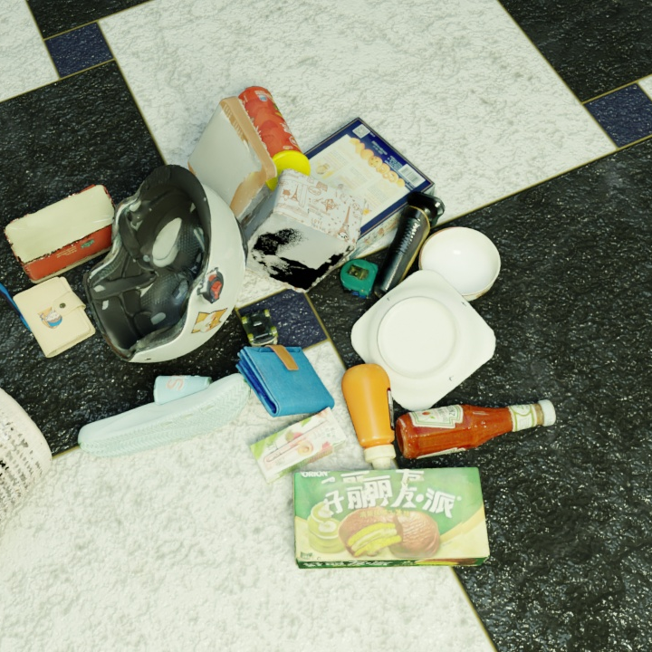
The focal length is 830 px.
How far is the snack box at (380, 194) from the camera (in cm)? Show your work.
Opposite edges: (320, 142), (389, 242)
Actual size across the view ≈ 18.8 cm
Size in the image = √((389 − 320)² + (242 − 142)²) = 121 px
Distance = focal length × actual size / size in the image = 830 × 18.8 / 121 = 129.0 cm
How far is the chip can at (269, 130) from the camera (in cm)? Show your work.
Opposite edges: (252, 86), (303, 173)
Actual size across the view ≈ 15.7 cm
Size in the image = √((303 − 252)² + (173 − 86)²) = 101 px
Distance = focal length × actual size / size in the image = 830 × 15.7 / 101 = 129.0 cm
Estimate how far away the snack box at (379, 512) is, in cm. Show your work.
Opposite edges: (295, 521), (485, 516)
Actual size across the view ≈ 24.1 cm
Size in the image = √((485 − 295)² + (521 − 516)²) = 190 px
Distance = focal length × actual size / size in the image = 830 × 24.1 / 190 = 105.3 cm
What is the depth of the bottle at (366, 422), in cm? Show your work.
Opposite edges: (364, 363), (374, 469)
Actual size across the view ≈ 14.2 cm
Size in the image = √((374 − 364)² + (469 − 363)²) = 106 px
Distance = focal length × actual size / size in the image = 830 × 14.2 / 106 = 111.2 cm
